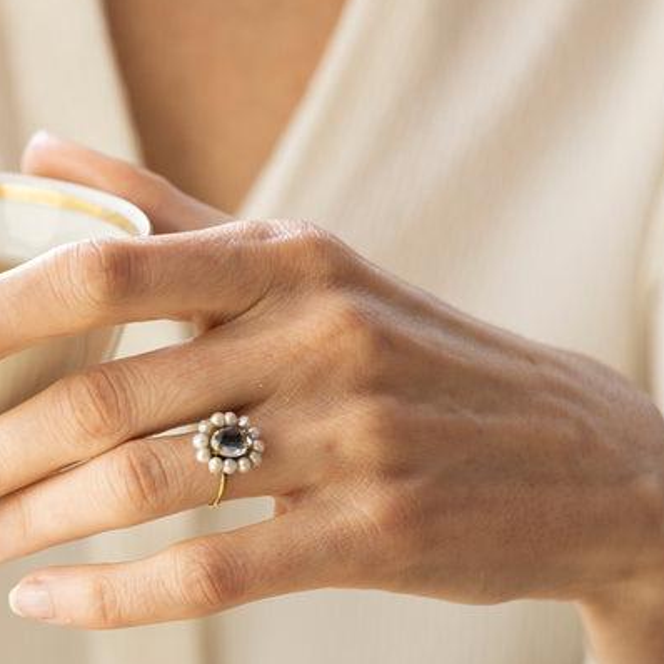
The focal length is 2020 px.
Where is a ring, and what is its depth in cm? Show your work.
Position in the image: (227, 447)
Edges: (216, 506), (231, 412)
Apparent size = √((231 − 216)² + (506 − 412)²) = 95 px
True size ≈ 1.7 cm
Depth = focal length × true size ÷ apparent size = 2020 × 1.7 ÷ 95 = 36.1 cm
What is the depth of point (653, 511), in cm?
43.5
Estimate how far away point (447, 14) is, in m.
0.589
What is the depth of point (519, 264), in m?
0.588
